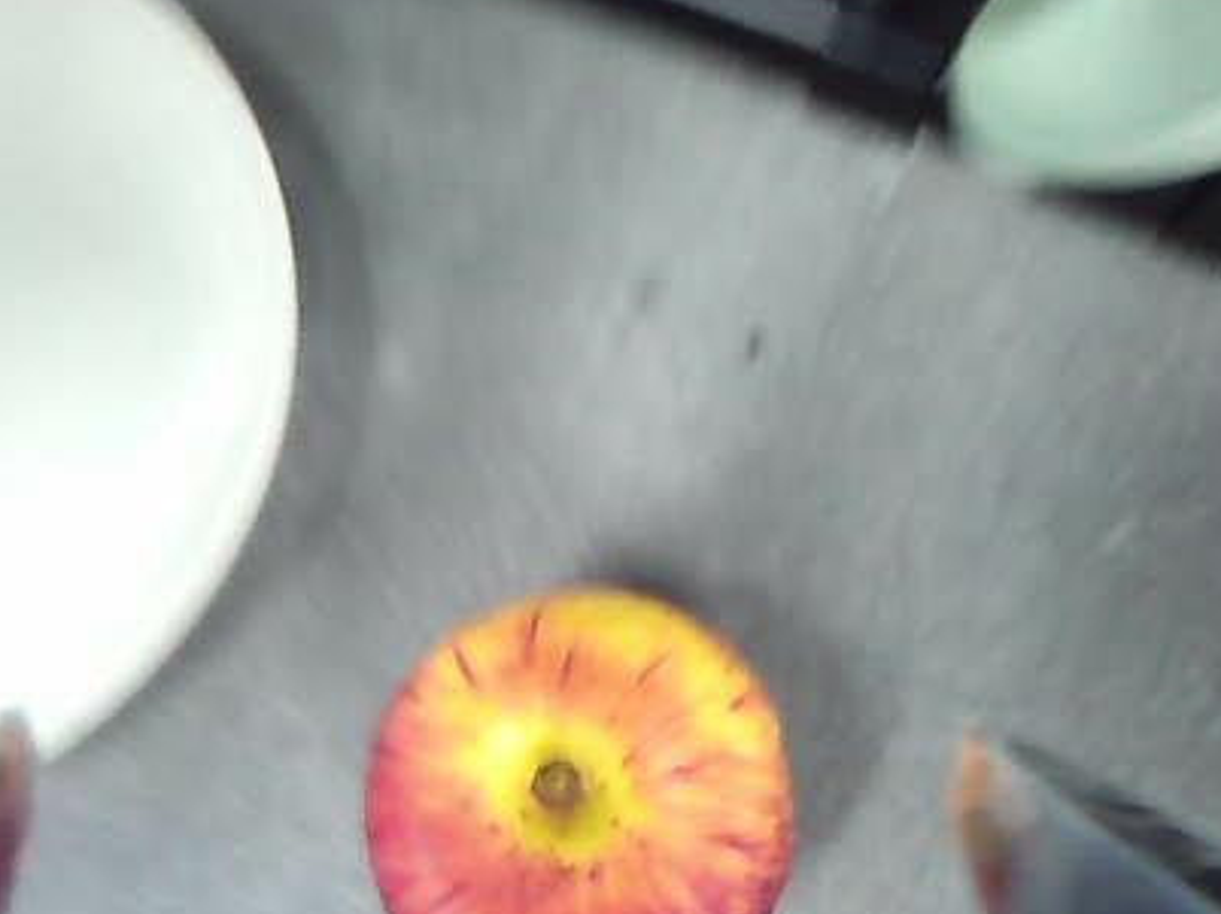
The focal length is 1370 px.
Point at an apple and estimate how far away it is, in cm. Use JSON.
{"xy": [581, 800], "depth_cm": 20.6}
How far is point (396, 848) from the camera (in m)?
0.207
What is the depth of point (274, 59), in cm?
31.0
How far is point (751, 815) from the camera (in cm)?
20.1
